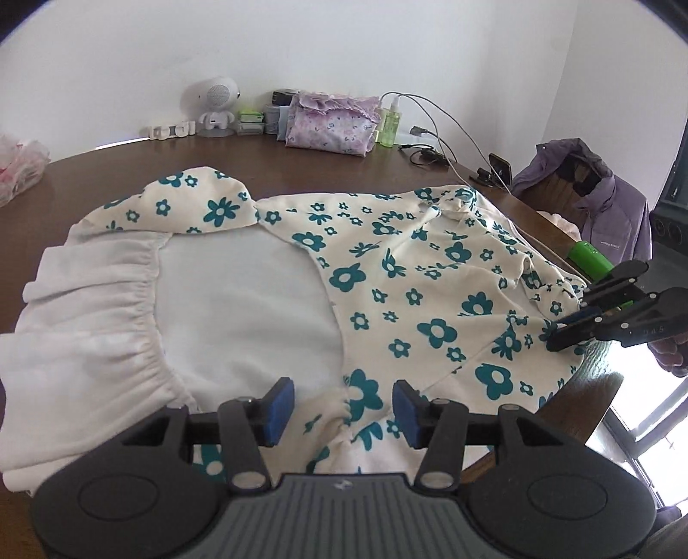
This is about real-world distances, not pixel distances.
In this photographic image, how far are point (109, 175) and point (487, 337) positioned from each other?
0.541m

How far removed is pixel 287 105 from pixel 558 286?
62.3 cm

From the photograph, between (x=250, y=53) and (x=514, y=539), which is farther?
(x=250, y=53)

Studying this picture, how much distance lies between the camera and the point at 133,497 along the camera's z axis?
1.80 inches

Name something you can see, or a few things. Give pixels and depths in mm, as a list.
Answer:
- green bottle [391, 123]: 648 mm
- brown wooden table [300, 158]: 489 mm
- small white robot-shaped speaker [216, 105]: 514 mm
- purple jacket [602, 202]: 680 mm
- lilac floral pouch [331, 125]: 509 mm

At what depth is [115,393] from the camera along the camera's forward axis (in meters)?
0.134

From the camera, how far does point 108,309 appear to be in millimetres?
174

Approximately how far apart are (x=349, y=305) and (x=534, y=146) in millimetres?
1408

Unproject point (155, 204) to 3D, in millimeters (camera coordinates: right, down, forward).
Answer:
(-159, -91, 227)

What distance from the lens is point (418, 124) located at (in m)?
0.825

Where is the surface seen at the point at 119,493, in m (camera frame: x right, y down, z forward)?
(-0.046, 0.037, 0.045)

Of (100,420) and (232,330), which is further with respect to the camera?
(232,330)

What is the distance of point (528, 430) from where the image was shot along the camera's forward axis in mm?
79

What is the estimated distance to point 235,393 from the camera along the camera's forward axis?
0.513ft

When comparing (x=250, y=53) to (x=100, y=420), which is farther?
(x=250, y=53)

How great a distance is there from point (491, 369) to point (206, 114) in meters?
0.687

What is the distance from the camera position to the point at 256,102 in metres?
0.604

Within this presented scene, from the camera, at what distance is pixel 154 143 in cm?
49.3
